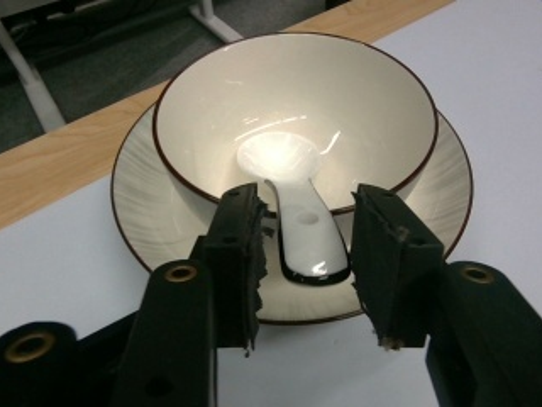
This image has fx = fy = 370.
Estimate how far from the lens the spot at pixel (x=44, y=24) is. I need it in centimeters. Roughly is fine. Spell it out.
One hundred sixty-seven centimetres

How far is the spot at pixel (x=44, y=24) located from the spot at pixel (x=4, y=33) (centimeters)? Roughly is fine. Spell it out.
Fifty-six centimetres

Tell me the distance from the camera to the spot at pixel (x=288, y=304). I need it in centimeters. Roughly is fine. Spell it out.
Fifteen centimetres

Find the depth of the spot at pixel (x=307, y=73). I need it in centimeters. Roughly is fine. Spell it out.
Nineteen centimetres

